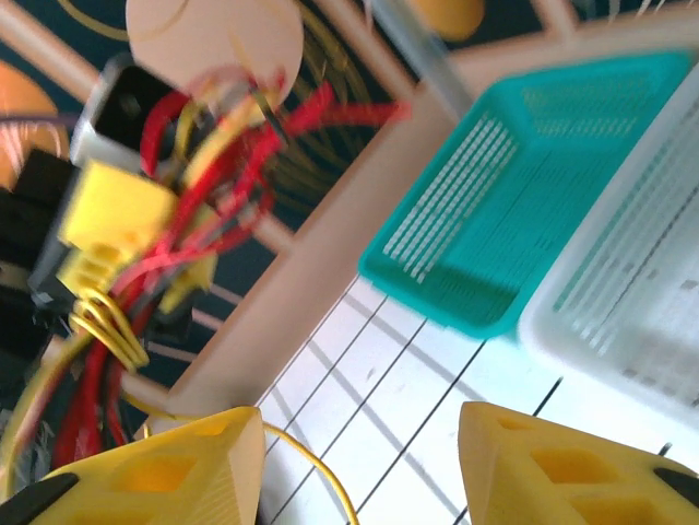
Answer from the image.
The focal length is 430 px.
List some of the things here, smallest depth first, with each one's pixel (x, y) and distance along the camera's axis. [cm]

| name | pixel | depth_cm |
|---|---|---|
| white plastic basket | [618, 306] | 39.5 |
| teal plastic basket | [469, 245] | 60.6 |

